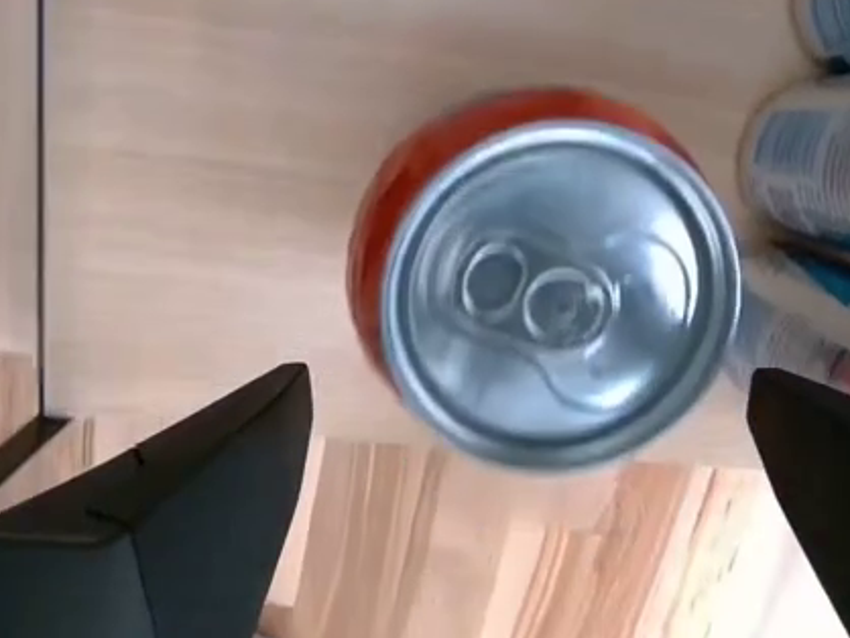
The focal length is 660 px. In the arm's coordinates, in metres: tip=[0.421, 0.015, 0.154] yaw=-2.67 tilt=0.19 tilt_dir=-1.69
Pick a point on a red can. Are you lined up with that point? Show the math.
Red can: pixel (548, 279)
Going straight down, the gripper lands at: (530, 357)
Gap right in the picture ~ 0.004 m
Gap up in the picture ~ 0.015 m
Picture right, in the arm's axes = (cos(yaw), sin(yaw)) = (cos(-2.67), sin(-2.67)) = (-0.891, -0.454)
Picture up, in the arm's axes = (-sin(yaw), cos(yaw)) = (0.454, -0.891)
Move = gap right * picture right + gap up * picture up = 0.004 * (-0.891, -0.454) + 0.015 * (0.454, -0.891) = (0.003, -0.015) m
Target = tip + move = (0.421, 0.015) + (0.003, -0.015) = (0.424, 0.000) m
Distance to move = sqrt(0.003**2 + (-0.015)**2) = 0.015 m
Lined up (within 0.02 m)? 0.015 < 0.02, so yes
